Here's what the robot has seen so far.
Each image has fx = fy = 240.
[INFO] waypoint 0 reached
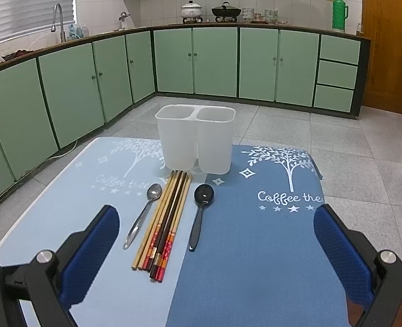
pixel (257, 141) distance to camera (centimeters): 161
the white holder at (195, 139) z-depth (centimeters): 45
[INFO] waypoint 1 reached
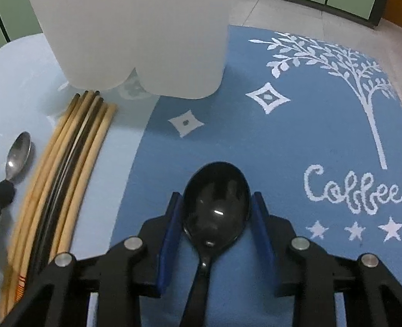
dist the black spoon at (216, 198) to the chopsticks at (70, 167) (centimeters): 10
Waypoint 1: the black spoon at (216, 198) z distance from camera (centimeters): 11
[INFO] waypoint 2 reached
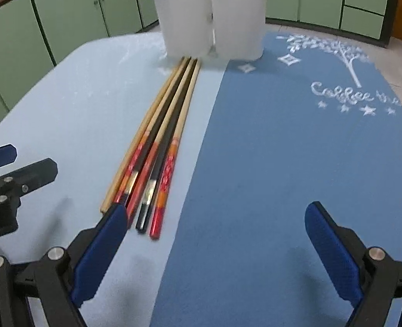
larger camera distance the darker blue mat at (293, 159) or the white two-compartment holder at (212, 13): white two-compartment holder
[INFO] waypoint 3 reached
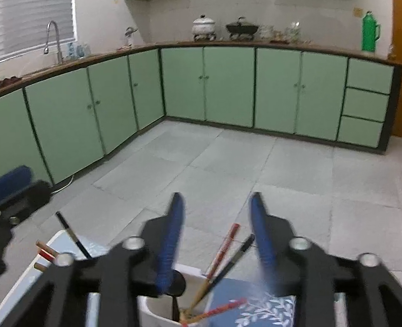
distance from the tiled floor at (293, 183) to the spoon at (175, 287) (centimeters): 128
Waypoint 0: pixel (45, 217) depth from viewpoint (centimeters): 38
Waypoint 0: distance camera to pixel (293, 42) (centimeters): 170
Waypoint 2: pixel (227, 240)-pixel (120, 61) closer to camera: pixel (227, 240)
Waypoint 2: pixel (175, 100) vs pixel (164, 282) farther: pixel (175, 100)
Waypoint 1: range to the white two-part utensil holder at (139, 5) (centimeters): 11
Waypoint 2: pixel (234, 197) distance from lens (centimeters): 16
